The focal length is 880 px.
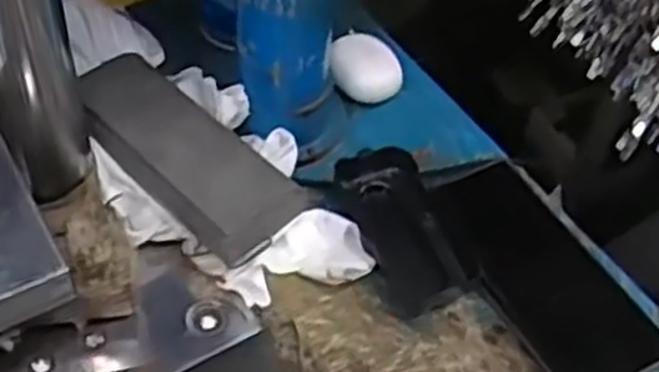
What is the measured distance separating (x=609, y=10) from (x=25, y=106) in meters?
0.51

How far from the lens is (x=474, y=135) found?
596 millimetres

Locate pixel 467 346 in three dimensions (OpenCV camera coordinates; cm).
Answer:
(7.7, 9.0, 49.4)

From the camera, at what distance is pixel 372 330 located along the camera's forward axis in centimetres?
49.7

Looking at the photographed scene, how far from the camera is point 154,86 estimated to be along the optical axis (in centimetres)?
53.5

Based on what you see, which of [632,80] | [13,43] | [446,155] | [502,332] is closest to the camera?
[13,43]

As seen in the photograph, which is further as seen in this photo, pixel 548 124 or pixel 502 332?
pixel 548 124

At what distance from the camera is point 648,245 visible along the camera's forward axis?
162.5 centimetres

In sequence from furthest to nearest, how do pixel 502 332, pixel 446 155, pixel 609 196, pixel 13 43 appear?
pixel 609 196, pixel 446 155, pixel 502 332, pixel 13 43

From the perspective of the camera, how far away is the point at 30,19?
421mm

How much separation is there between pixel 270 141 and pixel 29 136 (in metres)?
0.14

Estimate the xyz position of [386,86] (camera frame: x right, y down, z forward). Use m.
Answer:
(0.039, -0.068, 0.605)

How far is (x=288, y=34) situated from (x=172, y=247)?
0.14m

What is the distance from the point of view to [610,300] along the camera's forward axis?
502 millimetres

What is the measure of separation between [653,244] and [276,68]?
1273 mm

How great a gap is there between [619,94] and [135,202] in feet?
1.56

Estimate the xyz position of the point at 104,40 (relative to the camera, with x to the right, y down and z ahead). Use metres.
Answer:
(-0.146, -0.094, 0.570)

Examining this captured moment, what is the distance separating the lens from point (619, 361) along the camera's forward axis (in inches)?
18.54

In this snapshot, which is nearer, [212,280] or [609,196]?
[212,280]

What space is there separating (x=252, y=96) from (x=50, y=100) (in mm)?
129

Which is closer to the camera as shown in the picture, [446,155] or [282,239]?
[282,239]

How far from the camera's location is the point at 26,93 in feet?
1.47

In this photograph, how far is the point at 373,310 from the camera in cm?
50.5
